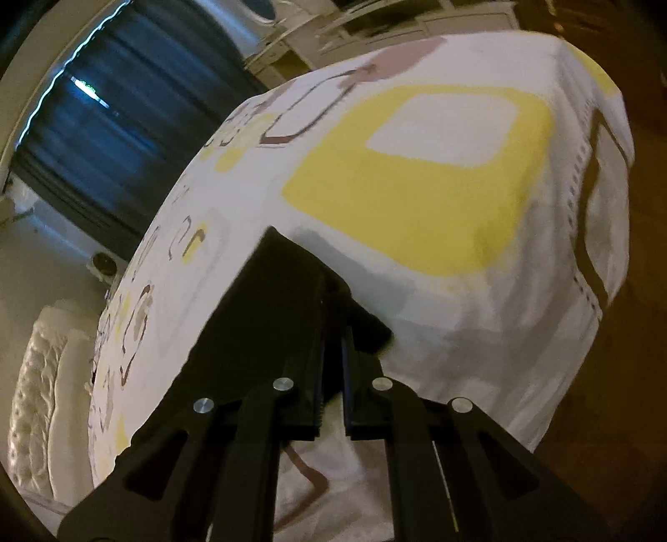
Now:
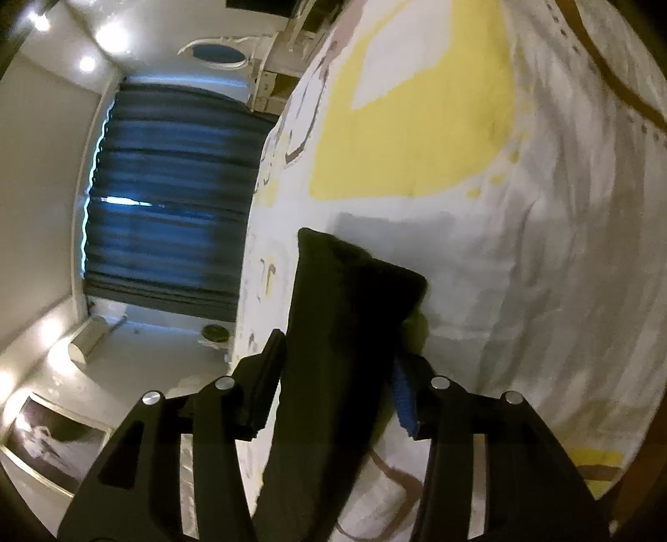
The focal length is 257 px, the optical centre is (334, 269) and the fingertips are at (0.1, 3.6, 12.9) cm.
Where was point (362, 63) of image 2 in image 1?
[395, 109]
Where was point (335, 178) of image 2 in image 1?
[318, 196]
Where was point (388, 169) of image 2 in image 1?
[379, 224]
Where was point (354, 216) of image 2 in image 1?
[329, 244]
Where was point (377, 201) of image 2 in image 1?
[356, 243]
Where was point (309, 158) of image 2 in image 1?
[294, 157]
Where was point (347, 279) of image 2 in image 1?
[325, 303]
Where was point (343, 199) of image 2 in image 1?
[321, 221]
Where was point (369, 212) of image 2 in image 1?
[347, 250]
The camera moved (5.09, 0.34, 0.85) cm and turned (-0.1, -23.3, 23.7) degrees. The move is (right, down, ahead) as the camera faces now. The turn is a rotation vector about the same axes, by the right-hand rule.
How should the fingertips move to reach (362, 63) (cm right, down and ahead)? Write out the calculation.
Same point in image 1: (395, 109)
Lens distortion: too large to triangulate
Estimated depth: about 20.0 cm
Right of the camera: about 2.9 cm
Down from the camera: about -21.2 cm
Offset = (right, down, depth) - fingertips = (2.9, -21.2, 20.0) - (0.1, 3.6, 12.9) = (2.8, -24.8, 7.1) cm
Between the fingers? no
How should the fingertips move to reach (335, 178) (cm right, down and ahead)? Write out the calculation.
Same point in image 1: (318, 196)
Lens distortion: small
With the camera's turn undone = (318, 196) rotated by (0.1, 23.3, -23.7) degrees = (393, 184)
Parallax in x = 393 - 335 = 58 px
Pixels from centre = 393 - 334 = 59 px
Depth = (focal length * move right - pixels from centre * move ahead) / parallax = (257 * 5.09 - 59 * 0.85) / 58 = (1308.13 - 50.15) / 58 = 1257.98 / 58 = 21.7 cm
Right of the camera: about 0.1 cm
Down from the camera: about -8.0 cm
Offset = (right, down, depth) - fingertips = (0.1, -8.0, 21.7) - (0.1, 3.6, 12.9) = (0.0, -11.6, 8.8) cm
Between the fingers? no
